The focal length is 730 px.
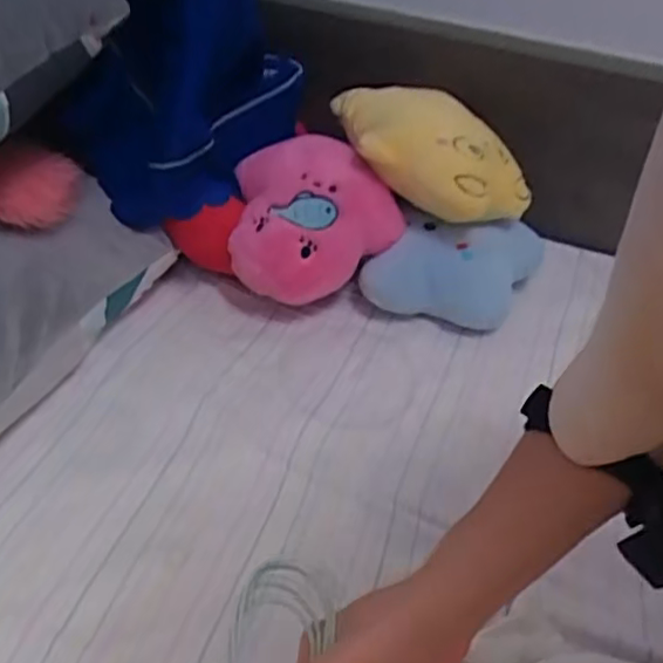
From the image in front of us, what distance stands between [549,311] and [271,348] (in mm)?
324

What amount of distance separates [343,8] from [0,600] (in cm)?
76.5

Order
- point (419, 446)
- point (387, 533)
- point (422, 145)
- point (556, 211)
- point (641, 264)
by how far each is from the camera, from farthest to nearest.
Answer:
point (556, 211), point (422, 145), point (419, 446), point (387, 533), point (641, 264)

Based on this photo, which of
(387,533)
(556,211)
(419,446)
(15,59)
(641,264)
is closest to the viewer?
(641,264)

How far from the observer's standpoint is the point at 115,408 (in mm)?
665

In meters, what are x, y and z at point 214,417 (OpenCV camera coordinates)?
(-0.107, 0.079, 0.670)

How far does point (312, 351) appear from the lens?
2.460ft

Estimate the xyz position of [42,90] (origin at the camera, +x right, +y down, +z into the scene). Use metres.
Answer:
(-0.211, -0.176, 0.527)

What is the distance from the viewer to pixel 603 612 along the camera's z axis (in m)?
0.551

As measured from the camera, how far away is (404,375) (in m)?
0.739

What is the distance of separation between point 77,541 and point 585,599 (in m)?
0.388

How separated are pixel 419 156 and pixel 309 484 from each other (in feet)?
1.118

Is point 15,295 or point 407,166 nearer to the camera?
point 15,295

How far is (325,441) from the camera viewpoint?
0.658 metres

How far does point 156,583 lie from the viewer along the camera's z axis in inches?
21.14

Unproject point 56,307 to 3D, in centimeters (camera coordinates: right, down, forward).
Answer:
(-24.4, -2.1, 64.4)

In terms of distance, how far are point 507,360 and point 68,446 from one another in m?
0.438

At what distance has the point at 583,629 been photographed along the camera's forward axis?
0.532 metres

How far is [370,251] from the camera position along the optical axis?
2.526 ft

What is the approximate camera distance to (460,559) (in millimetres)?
383

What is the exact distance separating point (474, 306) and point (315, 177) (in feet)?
0.730

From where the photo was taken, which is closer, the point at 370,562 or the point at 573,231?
the point at 370,562

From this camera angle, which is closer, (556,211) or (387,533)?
(387,533)
